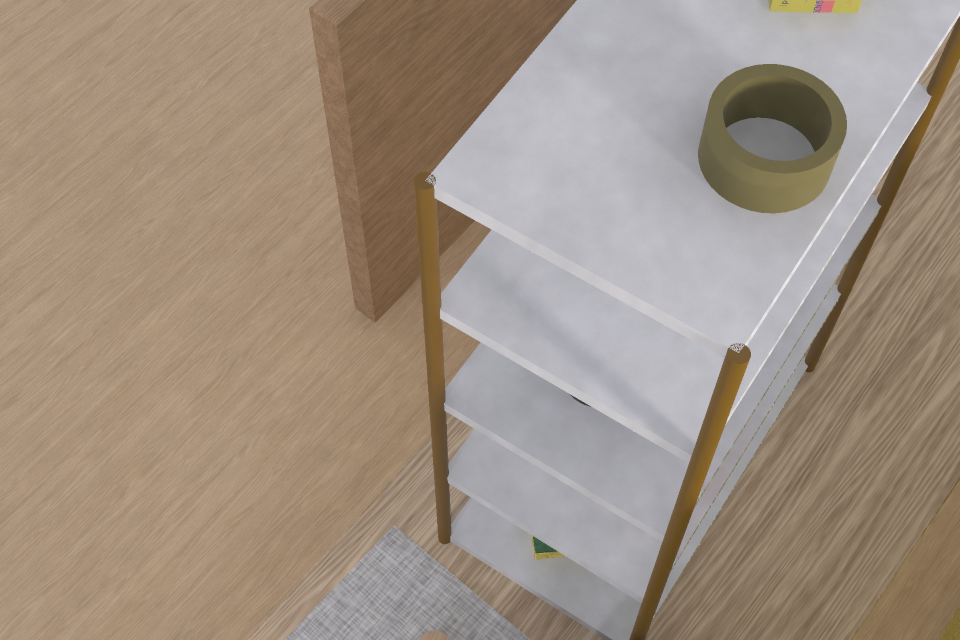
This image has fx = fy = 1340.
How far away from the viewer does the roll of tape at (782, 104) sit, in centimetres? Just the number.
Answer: 98.2
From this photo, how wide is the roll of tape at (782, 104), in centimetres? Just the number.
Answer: 9.3
